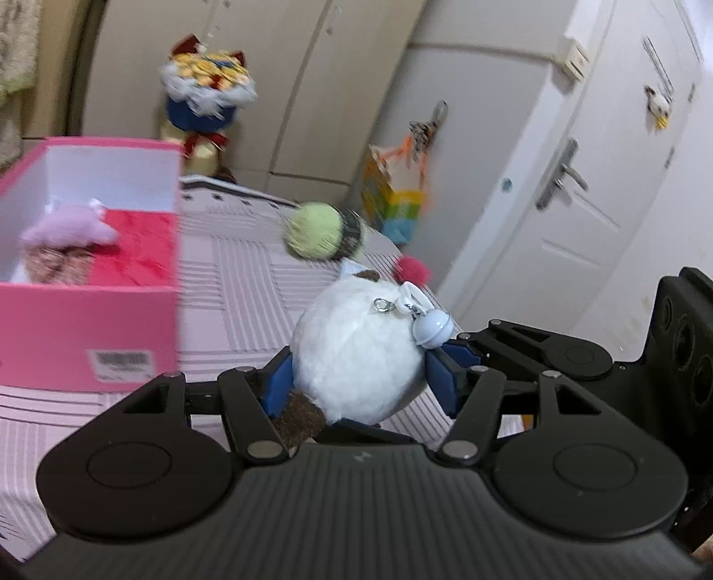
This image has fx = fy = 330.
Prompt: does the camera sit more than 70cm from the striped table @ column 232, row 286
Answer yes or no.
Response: No

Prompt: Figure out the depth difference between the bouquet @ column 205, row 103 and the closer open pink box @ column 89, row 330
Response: 49.5cm

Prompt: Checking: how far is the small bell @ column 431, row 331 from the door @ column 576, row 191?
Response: 97.4cm

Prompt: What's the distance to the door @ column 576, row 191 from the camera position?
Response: 83.6cm

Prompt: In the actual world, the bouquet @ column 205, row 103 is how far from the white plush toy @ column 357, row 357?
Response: 76.8cm

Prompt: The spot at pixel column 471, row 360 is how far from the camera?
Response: 17.7cm

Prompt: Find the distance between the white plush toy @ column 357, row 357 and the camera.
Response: 13.8cm

